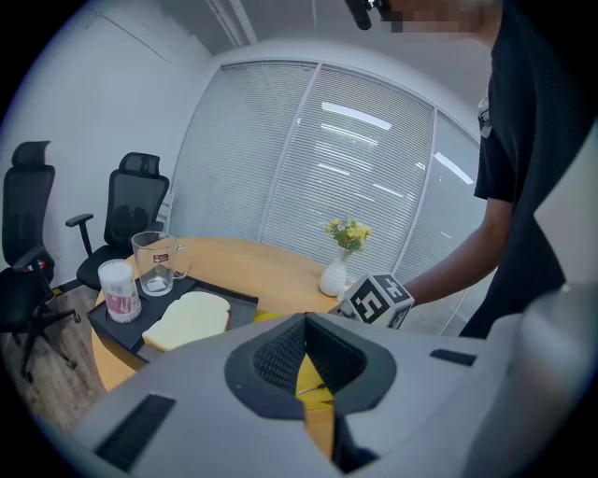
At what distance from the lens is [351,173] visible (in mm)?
922

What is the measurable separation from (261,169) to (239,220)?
438 mm

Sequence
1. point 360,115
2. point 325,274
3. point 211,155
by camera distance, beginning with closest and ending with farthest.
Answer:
point 325,274, point 360,115, point 211,155

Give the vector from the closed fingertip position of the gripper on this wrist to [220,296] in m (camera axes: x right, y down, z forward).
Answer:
(-0.182, 0.069, 0.159)

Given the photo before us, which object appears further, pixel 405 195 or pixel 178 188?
pixel 178 188

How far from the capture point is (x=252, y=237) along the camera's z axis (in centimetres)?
108.2

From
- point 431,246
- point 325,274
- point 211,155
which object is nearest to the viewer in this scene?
point 325,274

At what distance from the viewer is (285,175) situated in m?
0.98

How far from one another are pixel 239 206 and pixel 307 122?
0.84m

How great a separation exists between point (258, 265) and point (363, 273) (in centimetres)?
82.0

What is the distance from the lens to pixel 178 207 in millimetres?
1145

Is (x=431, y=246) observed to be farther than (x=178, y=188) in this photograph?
No

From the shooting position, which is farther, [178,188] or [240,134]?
[178,188]

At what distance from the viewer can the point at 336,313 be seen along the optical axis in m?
0.26

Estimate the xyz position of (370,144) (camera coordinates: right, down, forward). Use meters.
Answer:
(0.517, -0.711, 0.863)

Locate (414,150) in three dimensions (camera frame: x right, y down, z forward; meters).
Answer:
(0.891, -0.702, 0.814)

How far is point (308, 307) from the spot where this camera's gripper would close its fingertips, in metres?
0.37

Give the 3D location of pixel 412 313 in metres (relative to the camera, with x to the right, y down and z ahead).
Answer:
(1.082, 0.710, 1.060)

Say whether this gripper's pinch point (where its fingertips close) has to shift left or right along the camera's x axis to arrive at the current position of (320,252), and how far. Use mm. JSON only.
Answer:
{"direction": "right", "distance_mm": 138}

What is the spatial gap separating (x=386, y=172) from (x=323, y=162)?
1.542 ft

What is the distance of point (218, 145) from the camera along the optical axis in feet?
3.26

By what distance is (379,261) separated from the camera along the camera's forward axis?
1.01m

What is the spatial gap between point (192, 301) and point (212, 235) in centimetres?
111.6

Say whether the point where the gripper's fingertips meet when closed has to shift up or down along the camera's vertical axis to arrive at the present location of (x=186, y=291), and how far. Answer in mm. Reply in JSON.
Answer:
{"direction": "down", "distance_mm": 48}

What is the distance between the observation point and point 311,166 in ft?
3.11

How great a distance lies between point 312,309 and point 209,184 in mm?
1267

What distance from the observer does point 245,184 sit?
1023 mm
